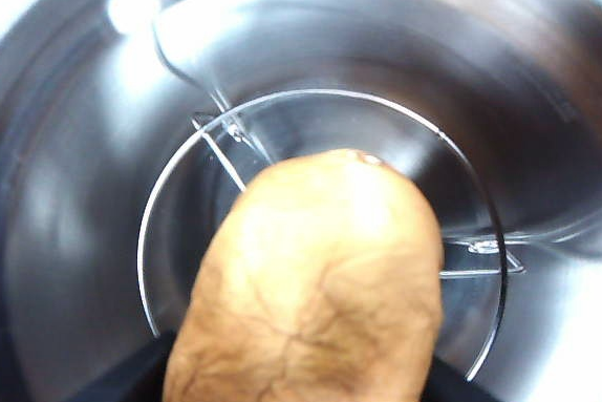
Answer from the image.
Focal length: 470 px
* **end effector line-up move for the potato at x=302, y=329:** Right 0.3 centimetres, up 2.9 centimetres
